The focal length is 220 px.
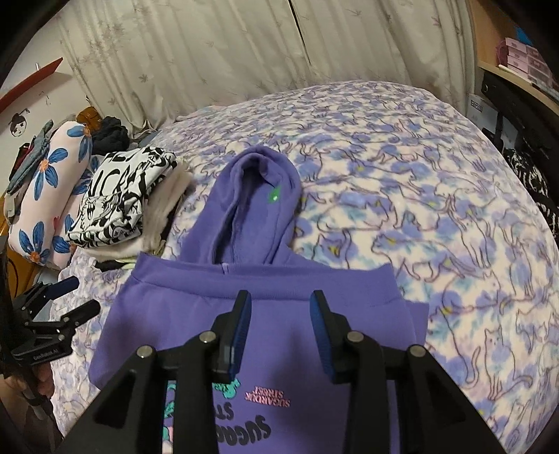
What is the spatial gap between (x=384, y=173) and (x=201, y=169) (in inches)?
18.29

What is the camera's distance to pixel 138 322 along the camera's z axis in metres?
0.288

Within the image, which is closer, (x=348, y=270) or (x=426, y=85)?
(x=348, y=270)

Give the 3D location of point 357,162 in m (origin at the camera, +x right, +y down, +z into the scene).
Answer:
(0.161, -0.164, 0.408)

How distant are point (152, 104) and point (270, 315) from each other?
1422mm

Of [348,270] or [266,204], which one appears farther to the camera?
[266,204]

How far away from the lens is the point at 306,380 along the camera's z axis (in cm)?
18.5

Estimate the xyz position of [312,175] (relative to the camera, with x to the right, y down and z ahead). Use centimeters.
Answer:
(6.5, -13.2, 41.8)

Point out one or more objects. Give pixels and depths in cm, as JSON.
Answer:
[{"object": "cat-print blanket", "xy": [436, 209], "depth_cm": 29.5}]

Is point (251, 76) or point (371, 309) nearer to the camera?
point (371, 309)

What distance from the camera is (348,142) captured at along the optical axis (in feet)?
1.483

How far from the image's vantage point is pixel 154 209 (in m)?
0.398

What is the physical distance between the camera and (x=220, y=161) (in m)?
0.537

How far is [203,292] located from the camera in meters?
0.299

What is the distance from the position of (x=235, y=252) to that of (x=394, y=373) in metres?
0.298

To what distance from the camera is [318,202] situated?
36.2 cm

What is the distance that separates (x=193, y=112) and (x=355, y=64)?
97.0 centimetres

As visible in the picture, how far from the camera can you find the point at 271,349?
219mm
